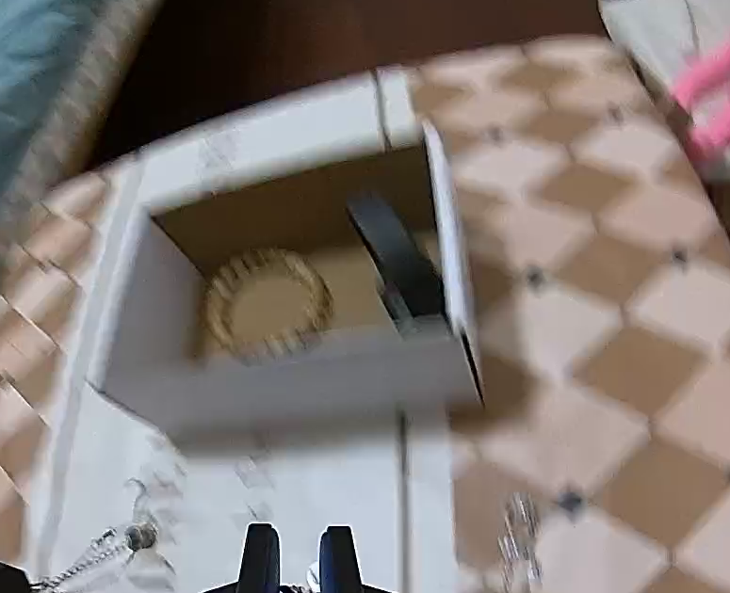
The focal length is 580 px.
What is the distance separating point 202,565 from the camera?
262mm

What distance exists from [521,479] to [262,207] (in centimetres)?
20.3

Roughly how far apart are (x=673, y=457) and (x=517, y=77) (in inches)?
11.45

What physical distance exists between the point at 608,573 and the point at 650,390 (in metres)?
0.087

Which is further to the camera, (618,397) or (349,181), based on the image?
(349,181)

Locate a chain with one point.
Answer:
(94, 555)

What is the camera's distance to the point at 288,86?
1.337 meters

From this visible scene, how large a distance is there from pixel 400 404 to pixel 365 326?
0.058 metres

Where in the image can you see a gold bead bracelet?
(269, 306)

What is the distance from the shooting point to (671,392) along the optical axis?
9.55 inches

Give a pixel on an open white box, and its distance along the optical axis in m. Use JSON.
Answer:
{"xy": [282, 388], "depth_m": 0.259}

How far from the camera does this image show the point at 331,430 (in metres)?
0.286

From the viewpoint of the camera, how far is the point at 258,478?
0.282 metres

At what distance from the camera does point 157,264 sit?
0.329 metres

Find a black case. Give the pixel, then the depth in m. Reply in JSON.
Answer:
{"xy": [402, 266], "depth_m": 0.272}

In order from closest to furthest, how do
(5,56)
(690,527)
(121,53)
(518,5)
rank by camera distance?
(690,527) → (5,56) → (121,53) → (518,5)

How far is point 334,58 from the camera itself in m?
1.349

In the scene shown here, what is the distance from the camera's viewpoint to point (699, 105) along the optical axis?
658 millimetres

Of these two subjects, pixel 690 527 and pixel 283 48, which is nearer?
pixel 690 527

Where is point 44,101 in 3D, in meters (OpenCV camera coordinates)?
(-0.411, -0.279, 0.662)

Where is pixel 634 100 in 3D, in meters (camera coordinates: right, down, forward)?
(0.186, -0.141, 0.356)
